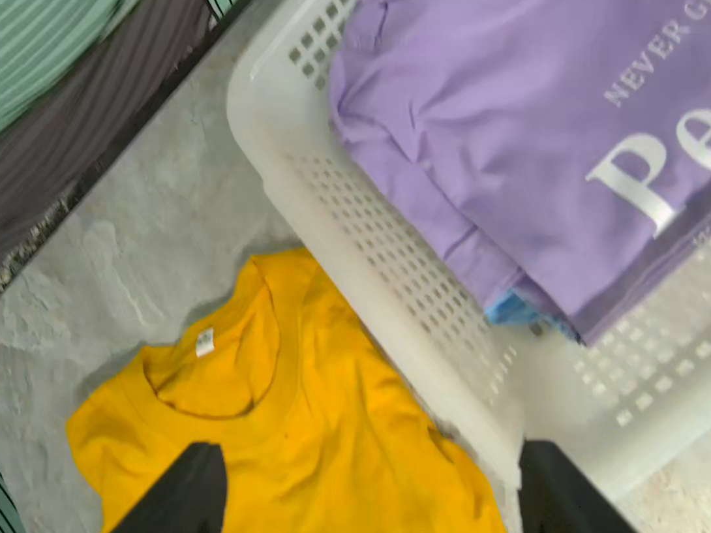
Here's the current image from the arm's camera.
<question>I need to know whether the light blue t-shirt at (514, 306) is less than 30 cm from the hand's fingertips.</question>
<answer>Yes</answer>
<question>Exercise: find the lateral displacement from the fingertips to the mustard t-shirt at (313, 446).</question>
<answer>Left 4.1 cm</answer>
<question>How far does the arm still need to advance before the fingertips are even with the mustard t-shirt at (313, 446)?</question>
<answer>14.0 cm</answer>
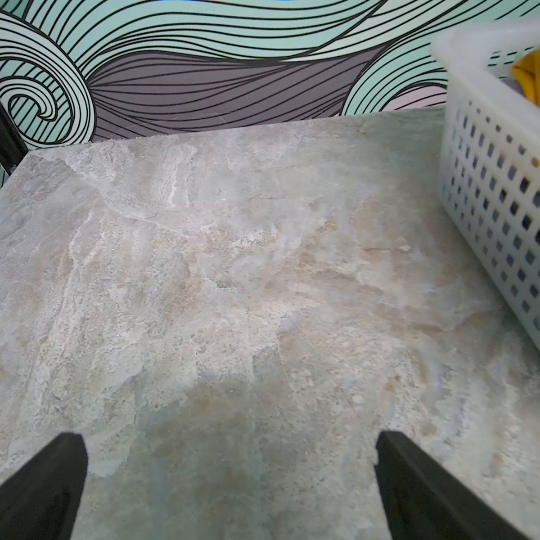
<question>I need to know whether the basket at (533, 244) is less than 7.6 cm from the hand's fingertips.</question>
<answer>No</answer>
